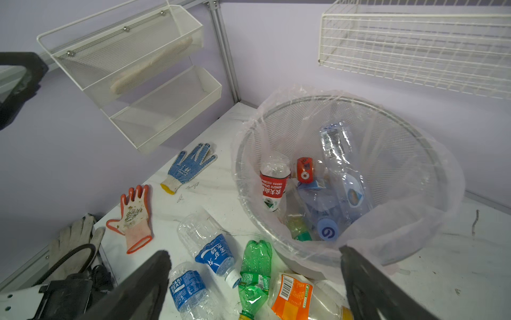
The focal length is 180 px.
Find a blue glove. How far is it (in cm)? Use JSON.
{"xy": [190, 166], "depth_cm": 65.7}
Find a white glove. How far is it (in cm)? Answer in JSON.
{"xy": [74, 235], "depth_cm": 56.8}
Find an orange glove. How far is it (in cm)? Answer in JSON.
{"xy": [135, 219], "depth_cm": 55.6}
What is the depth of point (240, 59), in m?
0.733
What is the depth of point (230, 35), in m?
0.686
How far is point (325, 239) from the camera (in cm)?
29.1
